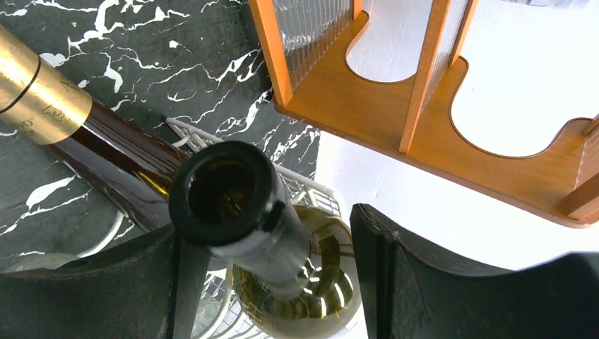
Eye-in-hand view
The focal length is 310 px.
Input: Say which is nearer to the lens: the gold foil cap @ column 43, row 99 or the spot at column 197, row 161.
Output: The spot at column 197, row 161.
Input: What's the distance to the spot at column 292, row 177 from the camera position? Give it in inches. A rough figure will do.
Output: 7in.
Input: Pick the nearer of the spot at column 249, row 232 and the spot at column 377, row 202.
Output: The spot at column 249, row 232.
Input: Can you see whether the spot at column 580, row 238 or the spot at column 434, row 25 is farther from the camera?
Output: The spot at column 580, row 238.
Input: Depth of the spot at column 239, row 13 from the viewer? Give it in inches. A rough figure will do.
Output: 10in.
